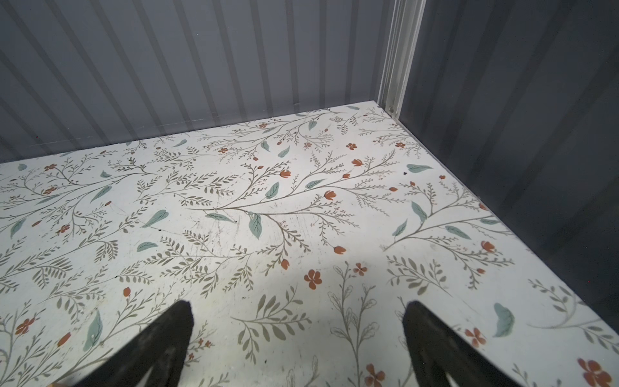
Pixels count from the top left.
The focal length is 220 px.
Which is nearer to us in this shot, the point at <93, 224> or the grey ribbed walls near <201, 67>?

point at <93, 224>

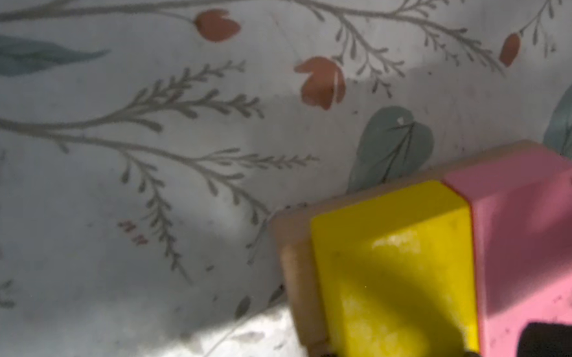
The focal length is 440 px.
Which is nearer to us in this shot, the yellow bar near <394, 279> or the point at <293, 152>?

yellow bar near <394, 279>

